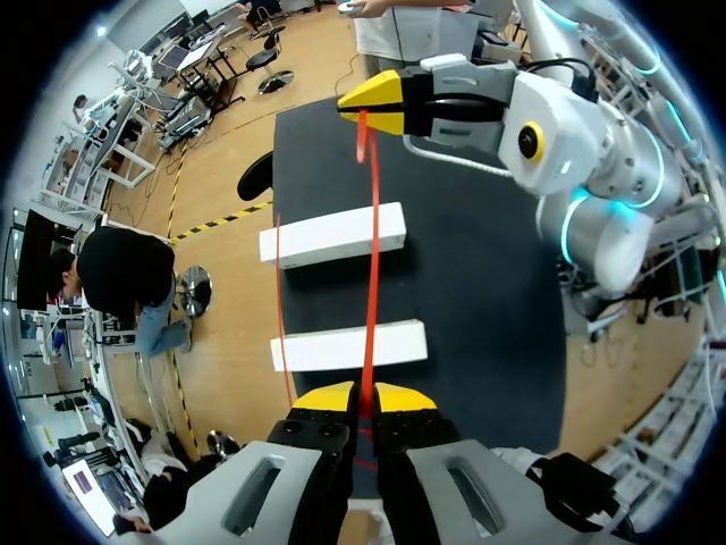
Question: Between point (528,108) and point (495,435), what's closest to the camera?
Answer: point (528,108)

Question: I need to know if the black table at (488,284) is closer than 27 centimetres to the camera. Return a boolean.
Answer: false

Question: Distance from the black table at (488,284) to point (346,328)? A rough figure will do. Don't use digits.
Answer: thirty-three centimetres

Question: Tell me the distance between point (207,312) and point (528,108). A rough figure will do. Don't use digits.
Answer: one hundred eighty-one centimetres

